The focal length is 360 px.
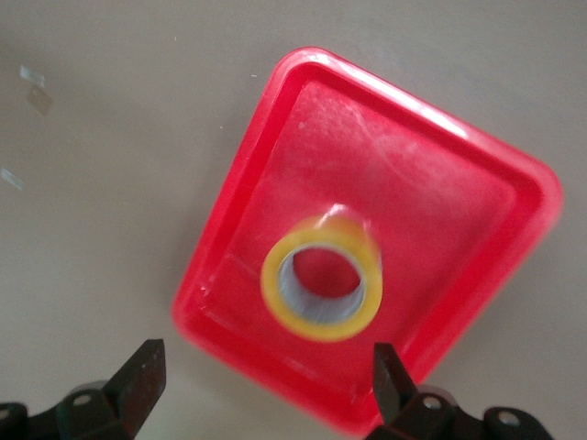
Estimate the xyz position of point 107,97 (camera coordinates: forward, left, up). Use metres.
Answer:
(0.381, 0.203, 0.134)

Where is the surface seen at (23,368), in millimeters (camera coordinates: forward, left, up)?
(529, 409, -222)

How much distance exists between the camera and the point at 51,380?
1.712ft

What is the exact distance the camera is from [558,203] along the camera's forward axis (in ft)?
0.915

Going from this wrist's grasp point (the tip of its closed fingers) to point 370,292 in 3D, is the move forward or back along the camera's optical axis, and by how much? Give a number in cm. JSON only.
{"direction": "forward", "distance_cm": 15.4}

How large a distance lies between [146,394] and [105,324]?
0.397 metres

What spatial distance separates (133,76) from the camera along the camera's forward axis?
1.207 ft

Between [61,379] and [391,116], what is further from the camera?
[61,379]

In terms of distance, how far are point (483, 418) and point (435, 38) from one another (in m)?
0.295

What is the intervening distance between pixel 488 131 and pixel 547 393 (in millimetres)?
269

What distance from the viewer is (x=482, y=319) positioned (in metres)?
0.348

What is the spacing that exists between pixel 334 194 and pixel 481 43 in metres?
0.177

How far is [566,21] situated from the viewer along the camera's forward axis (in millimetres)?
274

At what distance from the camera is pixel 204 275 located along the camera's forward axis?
0.389m

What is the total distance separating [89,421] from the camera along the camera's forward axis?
9.8cm

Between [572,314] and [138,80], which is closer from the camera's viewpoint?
[572,314]

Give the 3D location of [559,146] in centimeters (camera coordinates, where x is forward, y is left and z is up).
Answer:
(29.6, -22.1, 6.3)

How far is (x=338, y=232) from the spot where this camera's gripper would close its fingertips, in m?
0.171

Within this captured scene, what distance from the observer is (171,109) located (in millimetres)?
368

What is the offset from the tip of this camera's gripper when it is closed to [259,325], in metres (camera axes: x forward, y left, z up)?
(0.247, 0.032, -0.061)

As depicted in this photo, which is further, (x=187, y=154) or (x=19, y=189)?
(x=19, y=189)

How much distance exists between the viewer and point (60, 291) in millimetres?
470

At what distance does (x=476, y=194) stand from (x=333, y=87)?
0.530 ft

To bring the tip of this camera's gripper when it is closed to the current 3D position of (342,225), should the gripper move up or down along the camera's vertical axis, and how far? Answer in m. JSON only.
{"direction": "up", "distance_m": 0.056}

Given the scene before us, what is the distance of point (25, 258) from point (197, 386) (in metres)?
0.287

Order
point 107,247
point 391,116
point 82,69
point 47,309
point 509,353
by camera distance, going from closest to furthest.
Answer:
point 391,116 → point 509,353 → point 82,69 → point 107,247 → point 47,309

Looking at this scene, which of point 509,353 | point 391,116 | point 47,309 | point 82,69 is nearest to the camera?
point 391,116
